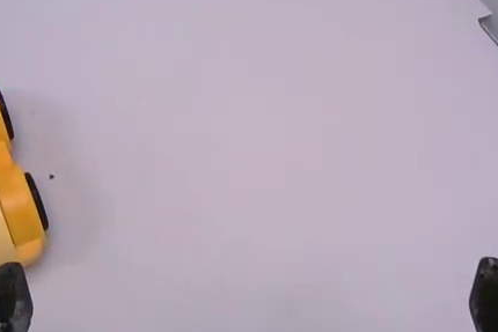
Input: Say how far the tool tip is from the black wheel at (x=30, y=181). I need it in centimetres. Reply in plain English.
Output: Measured from the fingertips, the black wheel at (x=30, y=181) is 13.1cm away.
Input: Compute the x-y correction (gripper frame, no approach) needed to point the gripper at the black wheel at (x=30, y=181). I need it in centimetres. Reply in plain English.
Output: To center the black wheel at (x=30, y=181) on the tool axis, the gripper moves 9.2cm left and 3.2cm down.
